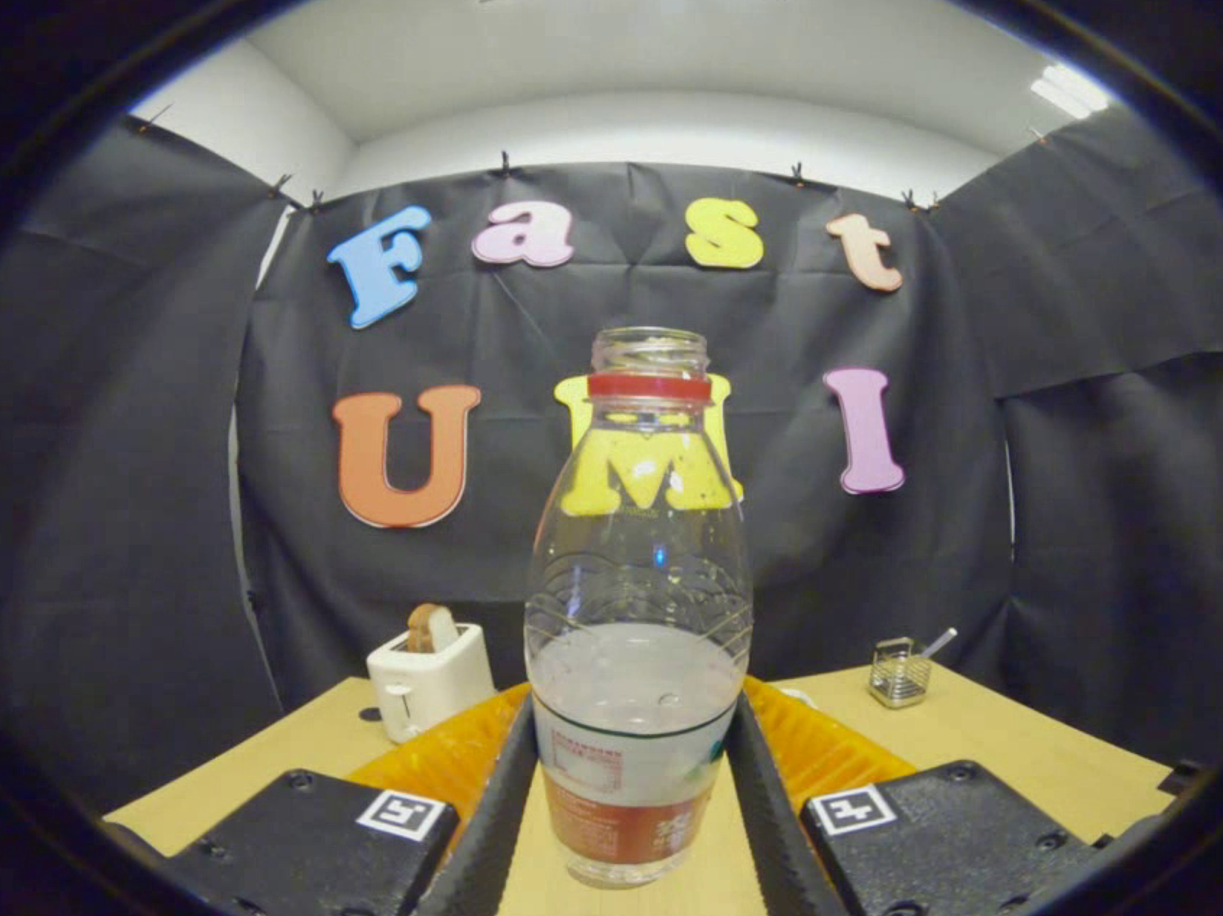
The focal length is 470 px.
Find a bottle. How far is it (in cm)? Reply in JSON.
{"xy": [636, 607], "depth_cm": 9.5}
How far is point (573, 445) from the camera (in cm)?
86.3
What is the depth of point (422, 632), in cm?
59.0
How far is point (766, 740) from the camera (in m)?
0.098
